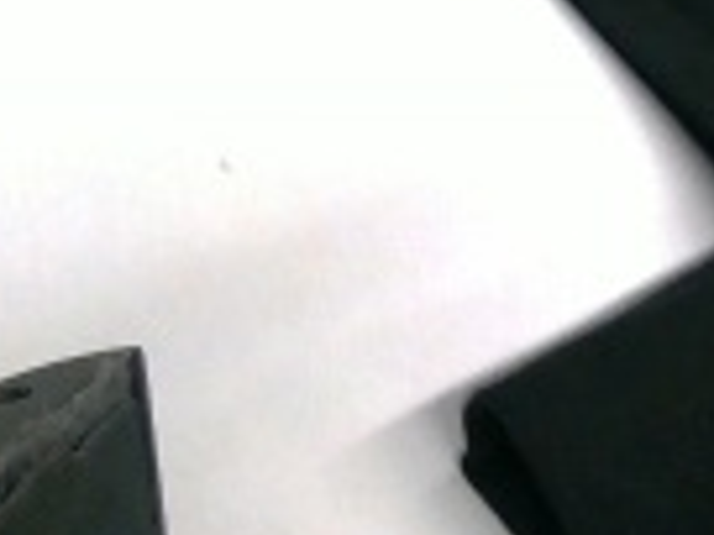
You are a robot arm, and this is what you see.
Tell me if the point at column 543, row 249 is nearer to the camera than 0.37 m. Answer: Yes
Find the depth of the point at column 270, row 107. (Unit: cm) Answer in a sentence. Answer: Along the camera's viewing axis, the point at column 270, row 107 is 18.6 cm out.
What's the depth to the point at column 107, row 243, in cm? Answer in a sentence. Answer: The range from the camera to the point at column 107, row 243 is 16.7 cm.
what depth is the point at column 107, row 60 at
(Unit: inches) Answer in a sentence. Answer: In camera coordinates, the point at column 107, row 60 has a depth of 7.3 in.
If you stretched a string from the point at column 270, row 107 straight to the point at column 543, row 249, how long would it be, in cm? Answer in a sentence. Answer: The direct distance between the point at column 270, row 107 and the point at column 543, row 249 works out to 4.8 cm.
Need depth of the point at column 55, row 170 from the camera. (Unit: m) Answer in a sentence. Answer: In camera coordinates, the point at column 55, row 170 has a depth of 0.172 m.
